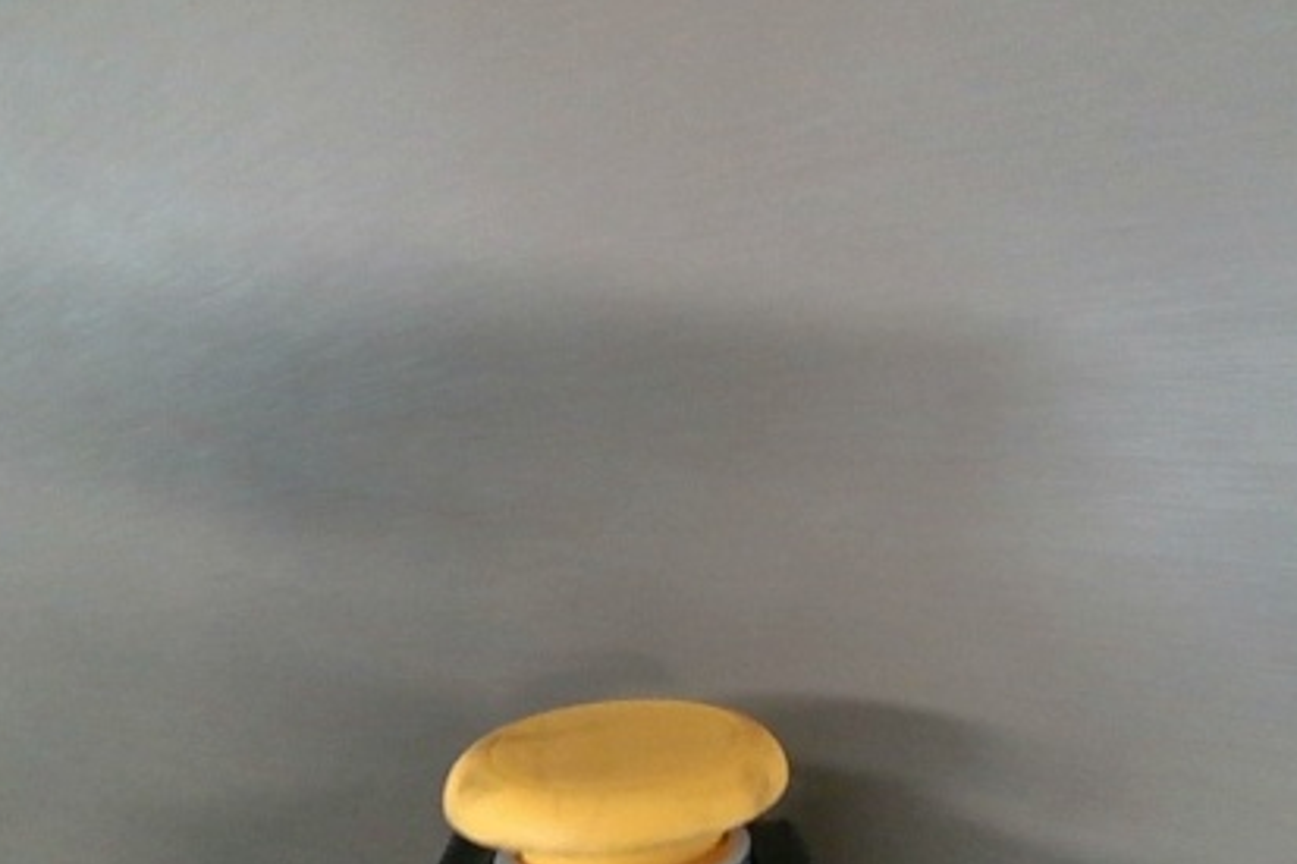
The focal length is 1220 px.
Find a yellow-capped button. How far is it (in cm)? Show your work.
Pixel: (617, 799)
Edge pixels: (444, 801), (774, 801)
Size in the image = 774 - 444 = 330 px
Real size: about 3.7 cm
Distance from the camera = focal length * real size / size in the image = 1220 * 3.7 / 330 = 13.7 cm
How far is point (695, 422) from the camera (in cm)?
17.9
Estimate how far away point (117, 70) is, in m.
0.193
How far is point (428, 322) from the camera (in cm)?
18.5
